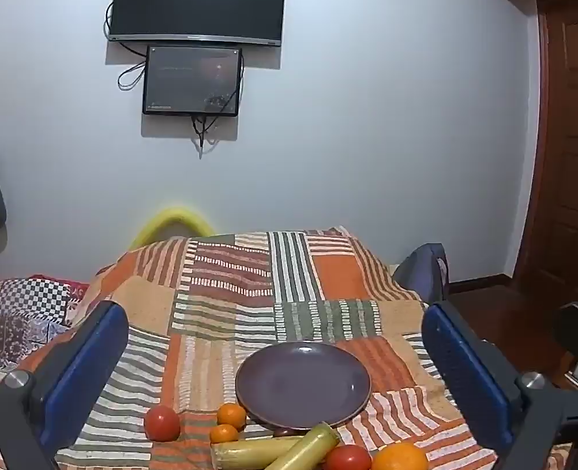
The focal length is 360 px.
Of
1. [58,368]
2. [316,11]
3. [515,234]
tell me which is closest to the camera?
[58,368]

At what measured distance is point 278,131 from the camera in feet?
4.927

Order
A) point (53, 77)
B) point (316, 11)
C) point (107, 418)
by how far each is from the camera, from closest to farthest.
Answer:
1. point (107, 418)
2. point (53, 77)
3. point (316, 11)

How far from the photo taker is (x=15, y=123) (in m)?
1.172

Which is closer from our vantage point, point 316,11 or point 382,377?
point 382,377

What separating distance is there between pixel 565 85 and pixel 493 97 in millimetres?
522

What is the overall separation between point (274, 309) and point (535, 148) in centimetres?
209.7

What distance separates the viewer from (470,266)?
81.36 inches

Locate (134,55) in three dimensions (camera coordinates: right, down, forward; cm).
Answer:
(-64.6, -73.8, 124.3)

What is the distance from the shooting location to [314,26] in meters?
1.389

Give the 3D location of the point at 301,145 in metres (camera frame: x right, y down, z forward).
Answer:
(0.059, -0.399, 1.547)

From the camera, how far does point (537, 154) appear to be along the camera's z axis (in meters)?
1.828

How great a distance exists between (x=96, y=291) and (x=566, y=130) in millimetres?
2398

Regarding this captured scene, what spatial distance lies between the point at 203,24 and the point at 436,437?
1.483 m

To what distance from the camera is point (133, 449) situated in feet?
1.104

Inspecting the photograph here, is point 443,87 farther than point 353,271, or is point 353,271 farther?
point 443,87

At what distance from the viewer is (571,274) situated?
160.2 cm

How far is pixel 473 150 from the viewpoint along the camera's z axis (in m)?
1.803

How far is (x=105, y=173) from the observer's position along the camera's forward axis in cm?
136.4

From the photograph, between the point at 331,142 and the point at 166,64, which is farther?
the point at 331,142

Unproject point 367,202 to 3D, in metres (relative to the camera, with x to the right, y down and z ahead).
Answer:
(0.386, -0.155, 1.718)

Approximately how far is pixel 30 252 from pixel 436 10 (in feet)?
7.900

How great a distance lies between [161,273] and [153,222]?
849mm
